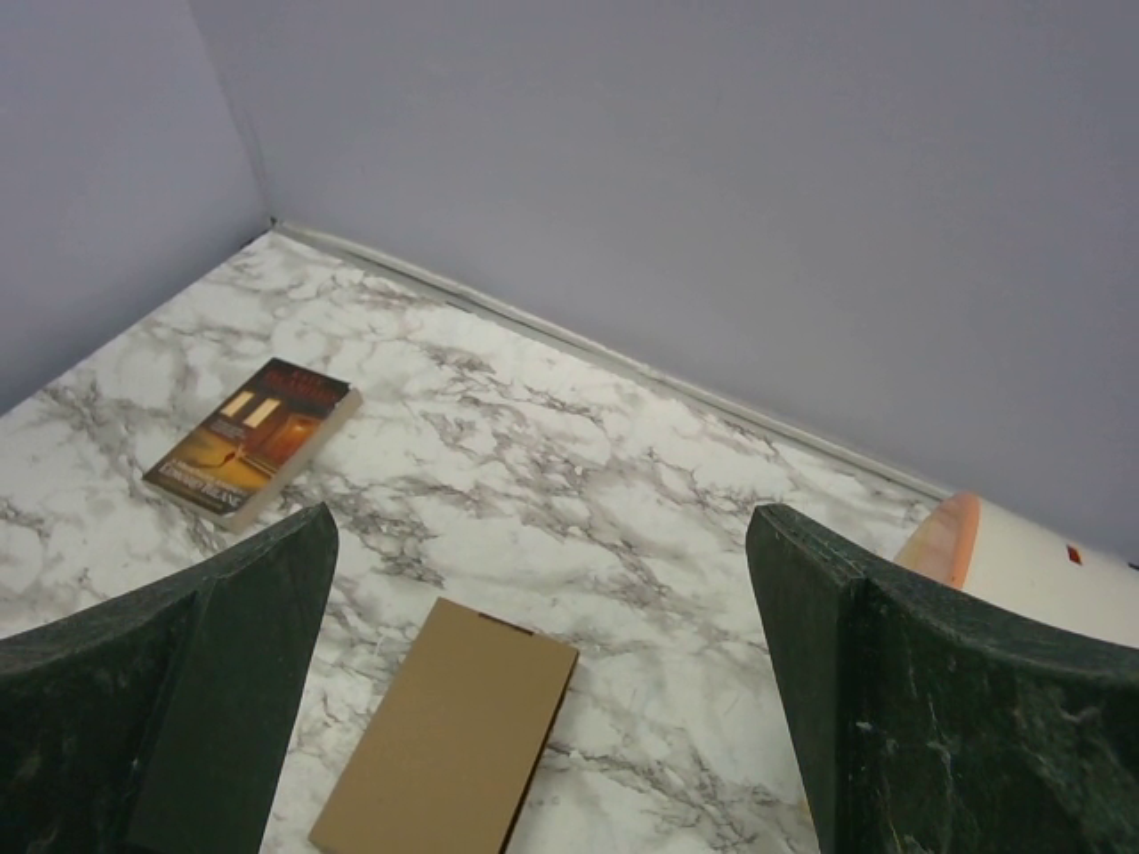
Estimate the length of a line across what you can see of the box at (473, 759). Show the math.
True span ~ 13.1 cm
Edge pixels: (371, 720), (529, 781)
Span in pixels = sqrt((529 - 371)**2 + (781 - 720)**2) = 169 px
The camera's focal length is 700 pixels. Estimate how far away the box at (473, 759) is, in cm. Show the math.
Depth = focal length * true span / span in pixels = 700 * 13.1 / 169 = 54.3 cm
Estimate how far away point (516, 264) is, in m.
0.840
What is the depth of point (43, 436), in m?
0.751
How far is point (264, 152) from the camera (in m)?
0.943
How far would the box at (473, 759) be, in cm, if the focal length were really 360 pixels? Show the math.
Depth = focal length * true span / span in pixels = 360 * 13.1 / 169 = 27.9 cm
